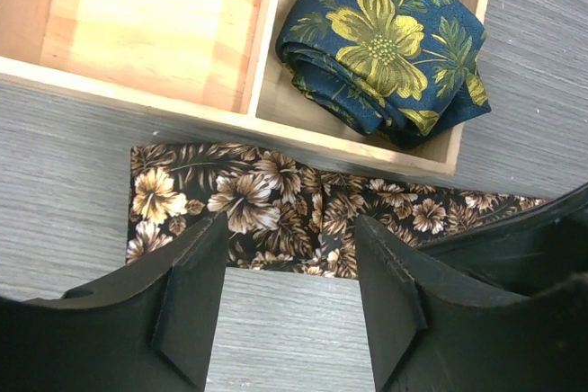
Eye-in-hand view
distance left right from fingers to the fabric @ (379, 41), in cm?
3.9 right

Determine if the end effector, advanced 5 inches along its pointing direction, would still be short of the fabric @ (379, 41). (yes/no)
no

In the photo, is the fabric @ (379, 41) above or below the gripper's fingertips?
above

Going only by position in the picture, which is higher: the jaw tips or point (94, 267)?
the jaw tips

